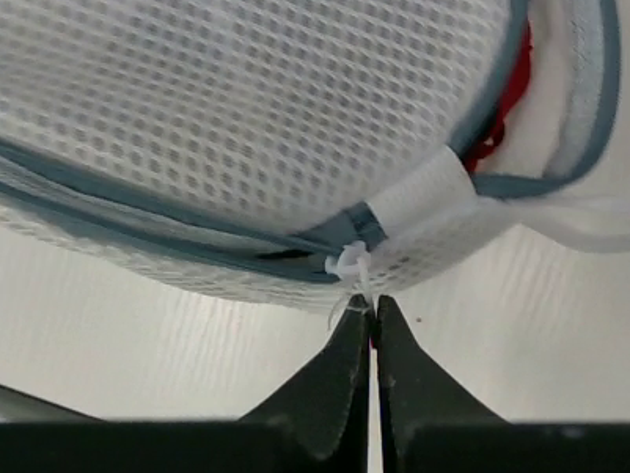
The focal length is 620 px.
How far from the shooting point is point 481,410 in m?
0.081

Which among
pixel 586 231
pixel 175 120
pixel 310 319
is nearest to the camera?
pixel 175 120

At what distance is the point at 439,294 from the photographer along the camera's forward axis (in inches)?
10.13

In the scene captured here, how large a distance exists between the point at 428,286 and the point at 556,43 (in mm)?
113

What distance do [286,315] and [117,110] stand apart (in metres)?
0.144

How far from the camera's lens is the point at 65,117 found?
5.68 inches

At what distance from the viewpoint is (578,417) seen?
0.826 feet

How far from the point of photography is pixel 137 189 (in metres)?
0.148

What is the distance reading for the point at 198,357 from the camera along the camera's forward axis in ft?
0.931

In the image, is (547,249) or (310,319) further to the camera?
(310,319)

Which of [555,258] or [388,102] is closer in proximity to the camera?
[388,102]

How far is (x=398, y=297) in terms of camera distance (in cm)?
26.2

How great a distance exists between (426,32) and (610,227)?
0.417 ft

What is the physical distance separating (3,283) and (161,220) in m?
0.187

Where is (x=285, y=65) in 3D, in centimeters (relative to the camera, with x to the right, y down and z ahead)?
(-0.8, -4.4, 16.0)

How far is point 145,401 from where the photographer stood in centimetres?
29.1

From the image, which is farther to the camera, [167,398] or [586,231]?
[167,398]

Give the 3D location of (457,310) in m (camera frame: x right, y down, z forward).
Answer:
(0.061, 0.032, 0.257)

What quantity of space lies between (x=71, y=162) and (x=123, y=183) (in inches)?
0.47

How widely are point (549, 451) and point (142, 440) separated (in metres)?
0.022

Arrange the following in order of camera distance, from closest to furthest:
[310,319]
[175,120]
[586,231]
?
[175,120] → [586,231] → [310,319]

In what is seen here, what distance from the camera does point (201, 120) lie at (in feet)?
0.505

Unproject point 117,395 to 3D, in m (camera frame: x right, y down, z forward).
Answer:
(-0.091, 0.074, 0.294)
